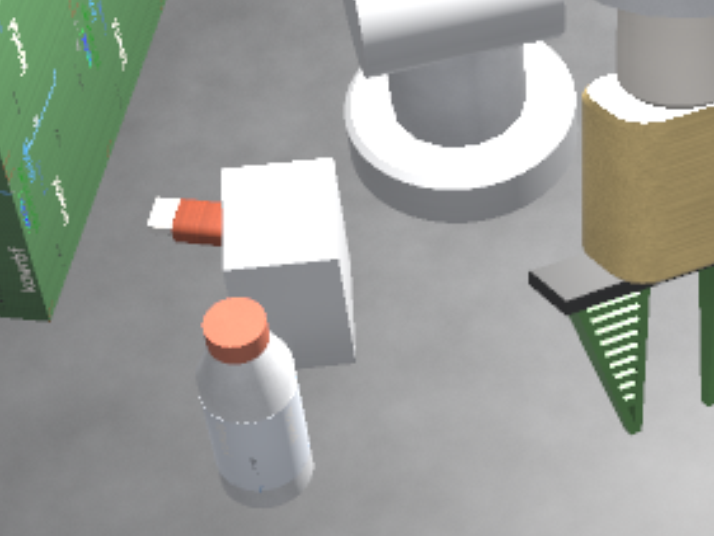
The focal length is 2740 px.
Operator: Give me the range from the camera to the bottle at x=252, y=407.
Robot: Close to 4.3 feet.
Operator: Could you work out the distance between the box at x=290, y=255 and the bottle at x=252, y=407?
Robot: Roughly 0.3 feet in a straight line.
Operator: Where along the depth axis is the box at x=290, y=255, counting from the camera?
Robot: 4.4 feet or so.
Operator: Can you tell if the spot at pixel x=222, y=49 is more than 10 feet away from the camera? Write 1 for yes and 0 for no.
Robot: 0
